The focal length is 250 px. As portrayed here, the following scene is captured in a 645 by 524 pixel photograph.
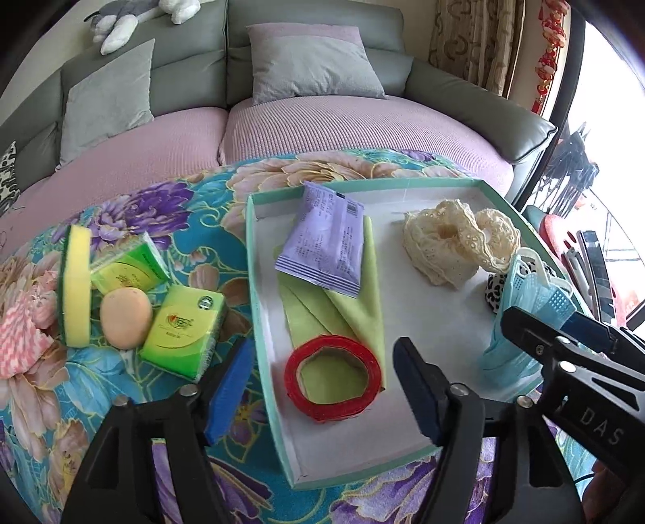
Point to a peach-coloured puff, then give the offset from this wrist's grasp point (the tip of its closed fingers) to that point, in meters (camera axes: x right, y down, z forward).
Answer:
(126,319), offset (-0.148, -0.003, 0.013)

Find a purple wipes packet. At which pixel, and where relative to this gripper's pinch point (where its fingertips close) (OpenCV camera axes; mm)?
[327,246], offset (4, -57, 49)

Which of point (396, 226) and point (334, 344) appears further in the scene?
point (396, 226)

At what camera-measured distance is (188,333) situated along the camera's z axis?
14.2 centimetres

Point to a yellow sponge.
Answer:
[77,286]

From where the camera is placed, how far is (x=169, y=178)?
0.32 metres

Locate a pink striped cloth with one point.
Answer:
(20, 339)

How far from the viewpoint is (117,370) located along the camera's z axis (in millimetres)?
135

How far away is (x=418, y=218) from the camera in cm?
20.9

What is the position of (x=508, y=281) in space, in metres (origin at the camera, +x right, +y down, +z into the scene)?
(0.133, 0.003, 0.140)

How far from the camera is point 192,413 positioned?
63 mm

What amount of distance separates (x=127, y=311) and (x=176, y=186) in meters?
0.20

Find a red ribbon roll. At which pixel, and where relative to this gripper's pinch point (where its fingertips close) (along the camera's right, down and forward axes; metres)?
(333,379), offset (0.008, 0.030, 0.017)

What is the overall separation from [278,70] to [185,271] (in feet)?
2.13

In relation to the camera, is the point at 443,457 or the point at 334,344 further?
the point at 334,344

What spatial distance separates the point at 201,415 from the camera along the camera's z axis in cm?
6.4

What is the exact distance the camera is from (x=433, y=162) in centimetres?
34.5

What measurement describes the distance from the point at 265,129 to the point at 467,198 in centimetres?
38.0

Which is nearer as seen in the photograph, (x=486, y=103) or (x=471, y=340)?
(x=471, y=340)

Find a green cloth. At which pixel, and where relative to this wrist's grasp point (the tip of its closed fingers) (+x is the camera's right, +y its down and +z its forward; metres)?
(363, 319), offset (0.028, -0.007, 0.030)

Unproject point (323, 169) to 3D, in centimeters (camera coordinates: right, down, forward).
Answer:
(0.2, -14.1, 30.4)

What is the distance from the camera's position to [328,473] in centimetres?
11.4

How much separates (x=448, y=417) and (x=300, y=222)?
0.16m
